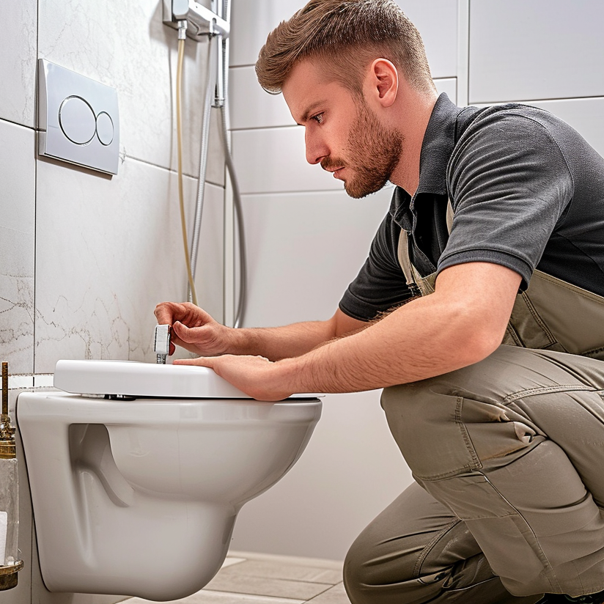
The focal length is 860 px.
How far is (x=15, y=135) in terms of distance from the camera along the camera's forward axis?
4.30 ft

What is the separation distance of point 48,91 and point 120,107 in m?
0.24

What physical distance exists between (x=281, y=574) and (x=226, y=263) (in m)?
0.72

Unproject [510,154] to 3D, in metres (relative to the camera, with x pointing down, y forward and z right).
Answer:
(-0.18, 1.06, 0.26)

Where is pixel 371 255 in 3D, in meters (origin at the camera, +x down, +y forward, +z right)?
(-0.08, 1.54, 0.12)

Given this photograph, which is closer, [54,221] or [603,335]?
[603,335]

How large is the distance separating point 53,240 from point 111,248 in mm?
168

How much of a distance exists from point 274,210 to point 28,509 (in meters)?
0.93

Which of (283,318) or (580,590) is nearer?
(580,590)

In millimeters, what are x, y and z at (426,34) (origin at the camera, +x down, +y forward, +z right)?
(-587, 1888, 272)

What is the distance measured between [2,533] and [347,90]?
31.3 inches

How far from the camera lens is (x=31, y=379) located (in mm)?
1334

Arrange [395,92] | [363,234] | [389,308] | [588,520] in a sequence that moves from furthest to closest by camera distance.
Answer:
1. [363,234]
2. [389,308]
3. [395,92]
4. [588,520]

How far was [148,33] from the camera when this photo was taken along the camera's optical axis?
1703 millimetres

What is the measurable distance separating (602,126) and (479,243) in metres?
0.95

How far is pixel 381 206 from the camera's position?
1890mm

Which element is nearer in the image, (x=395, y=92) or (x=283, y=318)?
(x=395, y=92)

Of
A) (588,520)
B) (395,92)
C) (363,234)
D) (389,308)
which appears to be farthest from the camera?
(363,234)

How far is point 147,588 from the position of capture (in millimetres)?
1282

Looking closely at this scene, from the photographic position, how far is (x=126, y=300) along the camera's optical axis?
62.5 inches

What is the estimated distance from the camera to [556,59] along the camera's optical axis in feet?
5.94

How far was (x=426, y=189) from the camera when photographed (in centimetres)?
120

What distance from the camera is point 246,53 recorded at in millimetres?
2028
